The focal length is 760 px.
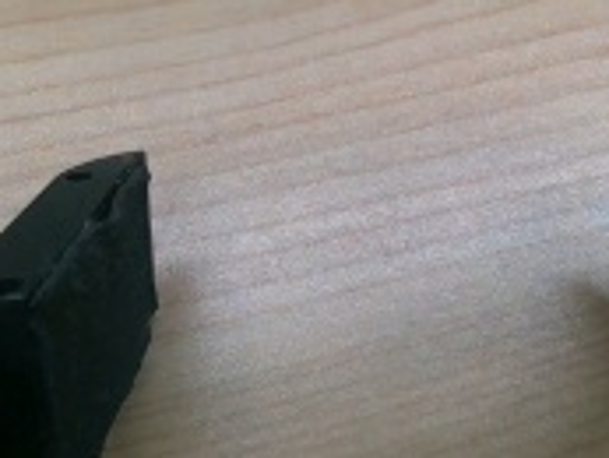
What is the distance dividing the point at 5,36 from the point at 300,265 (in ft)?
0.216

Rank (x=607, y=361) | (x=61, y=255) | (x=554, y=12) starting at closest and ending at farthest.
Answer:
(x=61, y=255), (x=607, y=361), (x=554, y=12)

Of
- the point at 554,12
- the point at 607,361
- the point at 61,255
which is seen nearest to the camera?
the point at 61,255

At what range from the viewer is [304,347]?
0.107 metres

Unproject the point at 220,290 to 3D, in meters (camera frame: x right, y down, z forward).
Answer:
(-0.012, 0.009, 0.111)

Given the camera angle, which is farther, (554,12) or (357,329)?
(554,12)

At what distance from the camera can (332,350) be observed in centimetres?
10.7

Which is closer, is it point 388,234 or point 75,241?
point 75,241

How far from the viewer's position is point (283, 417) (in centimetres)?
10.4

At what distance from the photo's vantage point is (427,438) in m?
0.103

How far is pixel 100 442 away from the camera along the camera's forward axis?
0.256 feet

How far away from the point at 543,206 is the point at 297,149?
38mm

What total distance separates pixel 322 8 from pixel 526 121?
0.040 meters

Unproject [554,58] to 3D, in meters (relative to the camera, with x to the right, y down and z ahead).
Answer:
(0.042, -0.028, 0.124)

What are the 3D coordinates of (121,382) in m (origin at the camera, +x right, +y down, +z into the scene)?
(-0.019, 0.016, 0.083)

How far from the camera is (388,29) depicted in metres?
0.127

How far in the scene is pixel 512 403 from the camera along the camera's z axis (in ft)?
0.341

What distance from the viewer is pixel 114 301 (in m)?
0.081

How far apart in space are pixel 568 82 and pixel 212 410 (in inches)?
2.96

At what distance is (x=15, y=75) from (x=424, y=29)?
0.069 metres

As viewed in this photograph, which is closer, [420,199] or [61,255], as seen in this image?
[61,255]

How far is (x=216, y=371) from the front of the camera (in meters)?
0.106
